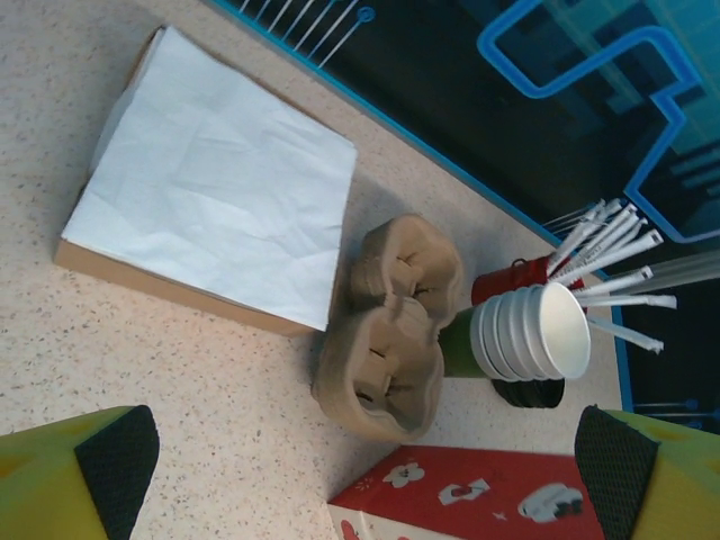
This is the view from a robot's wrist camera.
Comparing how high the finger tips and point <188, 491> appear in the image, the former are higher.
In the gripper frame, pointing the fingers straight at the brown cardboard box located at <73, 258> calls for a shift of 0.202 metres left and 0.056 metres down.
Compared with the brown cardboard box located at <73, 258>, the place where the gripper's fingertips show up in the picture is lower.
